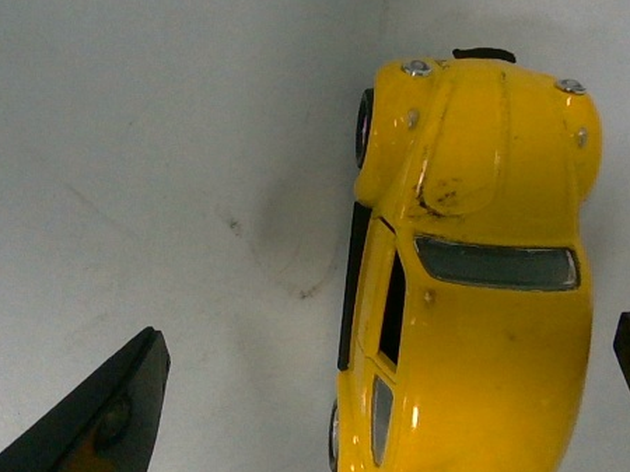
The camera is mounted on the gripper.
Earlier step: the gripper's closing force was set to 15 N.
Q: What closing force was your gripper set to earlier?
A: 15 N.
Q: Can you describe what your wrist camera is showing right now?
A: I'm looking down at a yellow toy car, shaped like a rounded old-fashioned car, on a pale grey-white surface with a few scuffs. Its hood has some dark marks, and its rear end runs out of the bottom of the view. Dark gripper fingers show at the left and right edges.
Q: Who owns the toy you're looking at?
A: I can't tell from the photo.
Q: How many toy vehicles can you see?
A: One.
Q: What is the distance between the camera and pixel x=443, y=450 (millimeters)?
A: 88 millimetres
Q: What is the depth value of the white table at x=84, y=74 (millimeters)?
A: 117 millimetres
